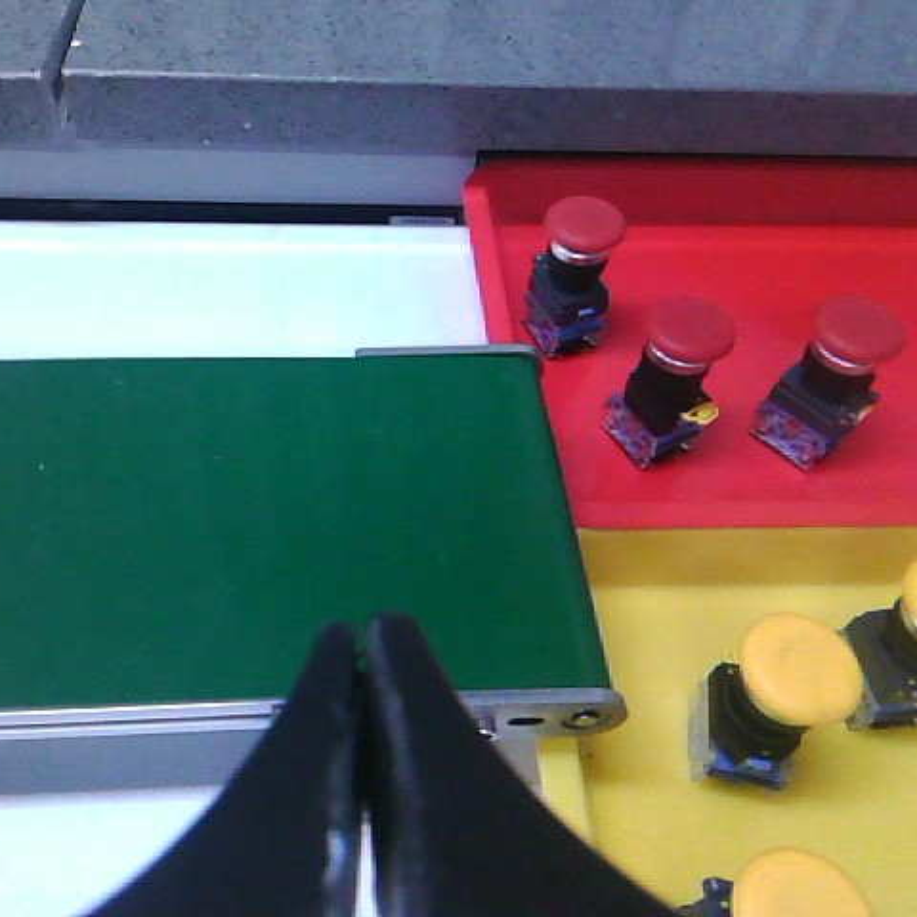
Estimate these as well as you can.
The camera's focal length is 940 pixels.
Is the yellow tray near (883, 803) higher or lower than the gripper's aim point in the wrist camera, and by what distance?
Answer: Roughly 176 mm down.
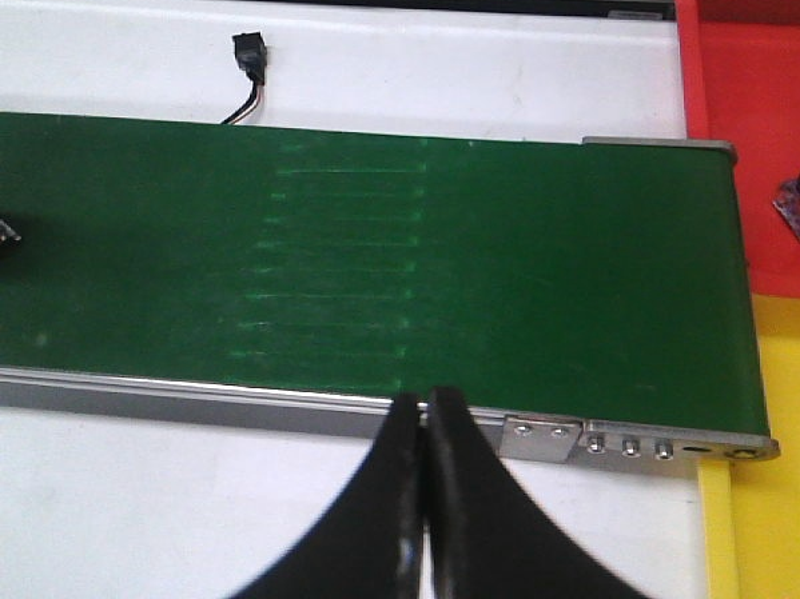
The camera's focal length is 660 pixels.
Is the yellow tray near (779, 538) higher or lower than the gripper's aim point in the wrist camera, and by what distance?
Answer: Roughly 163 mm down.
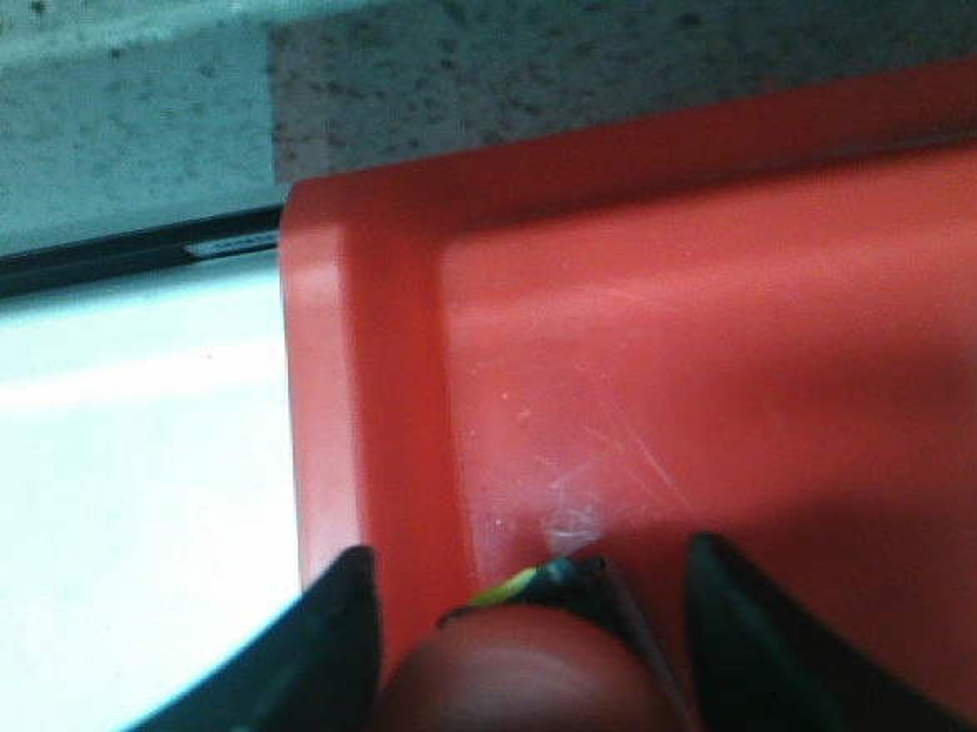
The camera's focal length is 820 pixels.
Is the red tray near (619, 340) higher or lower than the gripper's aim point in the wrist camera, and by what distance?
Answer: Roughly 17 mm up.
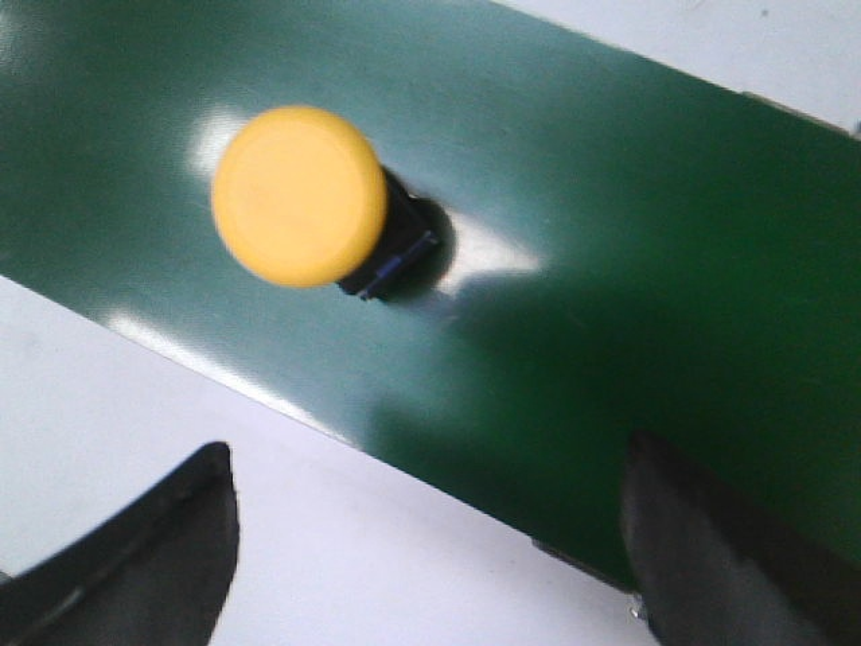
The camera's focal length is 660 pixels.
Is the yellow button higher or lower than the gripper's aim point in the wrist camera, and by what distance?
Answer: Roughly 47 mm up.
